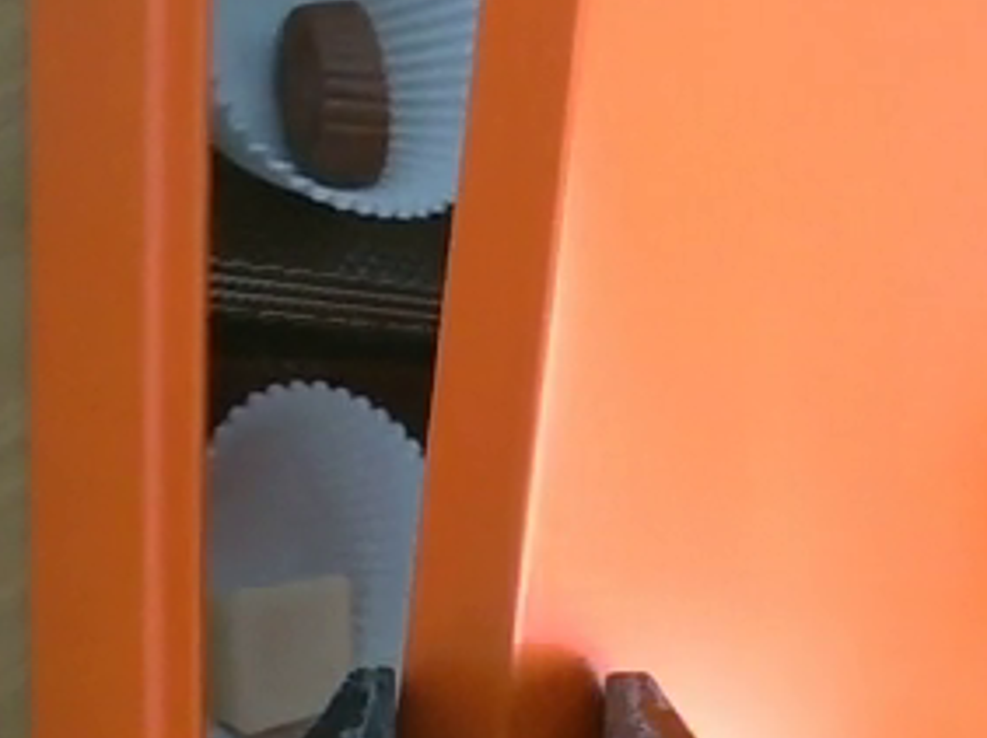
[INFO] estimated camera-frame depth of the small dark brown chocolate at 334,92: 265 millimeters
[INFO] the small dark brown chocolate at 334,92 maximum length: 37 millimeters
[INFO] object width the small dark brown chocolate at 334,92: 21 millimeters
